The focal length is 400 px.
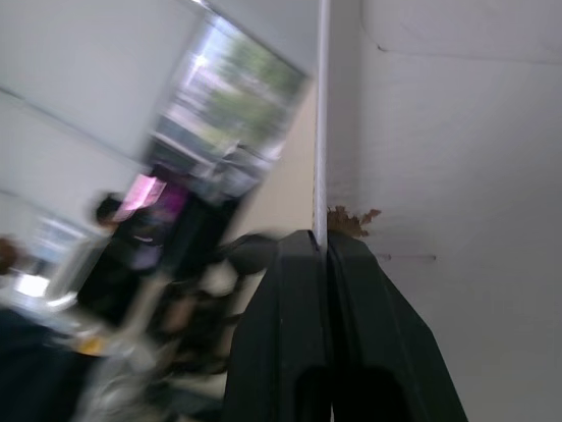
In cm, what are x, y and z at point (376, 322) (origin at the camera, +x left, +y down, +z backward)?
(-1.5, 1.8, -6.4)

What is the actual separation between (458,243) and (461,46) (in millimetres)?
68

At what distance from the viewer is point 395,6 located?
13.8 centimetres

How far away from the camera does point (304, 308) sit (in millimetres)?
66

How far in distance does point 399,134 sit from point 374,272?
0.07m

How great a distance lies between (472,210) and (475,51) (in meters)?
0.06

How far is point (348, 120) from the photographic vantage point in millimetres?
128

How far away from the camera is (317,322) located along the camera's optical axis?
2.51 inches

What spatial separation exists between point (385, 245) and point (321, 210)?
34 millimetres

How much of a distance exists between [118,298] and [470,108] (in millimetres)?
190

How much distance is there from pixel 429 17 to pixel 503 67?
0.102 feet

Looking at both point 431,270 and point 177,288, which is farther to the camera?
point 177,288

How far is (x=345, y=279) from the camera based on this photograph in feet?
0.23

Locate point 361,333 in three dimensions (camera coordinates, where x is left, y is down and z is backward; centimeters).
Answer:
(-1.3, 1.9, -6.3)

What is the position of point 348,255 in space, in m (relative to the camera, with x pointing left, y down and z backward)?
(-0.013, 0.009, -0.078)

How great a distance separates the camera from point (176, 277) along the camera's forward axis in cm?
24.0

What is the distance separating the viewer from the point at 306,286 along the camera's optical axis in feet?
0.23

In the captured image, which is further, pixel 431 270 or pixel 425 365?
pixel 431 270

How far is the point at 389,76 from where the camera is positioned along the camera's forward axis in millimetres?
132

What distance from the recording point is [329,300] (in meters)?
0.07

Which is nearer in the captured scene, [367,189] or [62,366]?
[367,189]

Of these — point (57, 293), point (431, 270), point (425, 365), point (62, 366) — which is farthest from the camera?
point (62, 366)

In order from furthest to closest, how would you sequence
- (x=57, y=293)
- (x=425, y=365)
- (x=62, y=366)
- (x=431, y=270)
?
1. (x=62, y=366)
2. (x=57, y=293)
3. (x=431, y=270)
4. (x=425, y=365)
